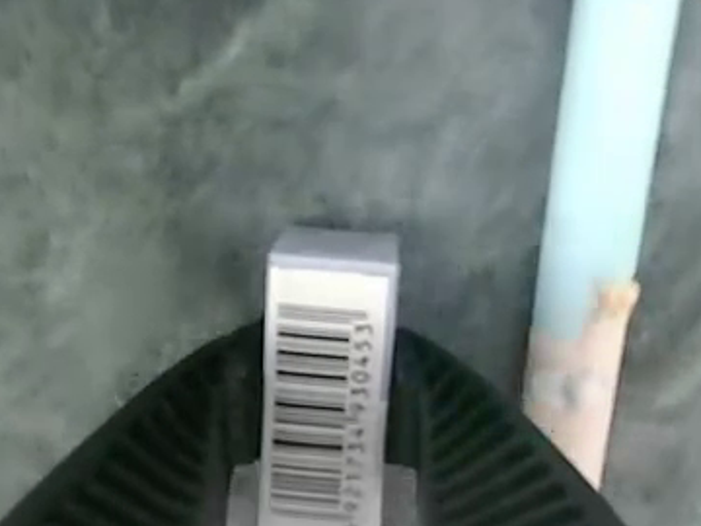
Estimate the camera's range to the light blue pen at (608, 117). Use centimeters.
It's 10.6 cm away.
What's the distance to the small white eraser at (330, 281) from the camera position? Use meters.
It's 0.108 m away.
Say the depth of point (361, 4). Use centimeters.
Approximately 11.0 cm.
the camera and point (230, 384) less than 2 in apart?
nope
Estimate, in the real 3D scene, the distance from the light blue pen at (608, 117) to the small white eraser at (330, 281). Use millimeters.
Estimated: 40 mm.
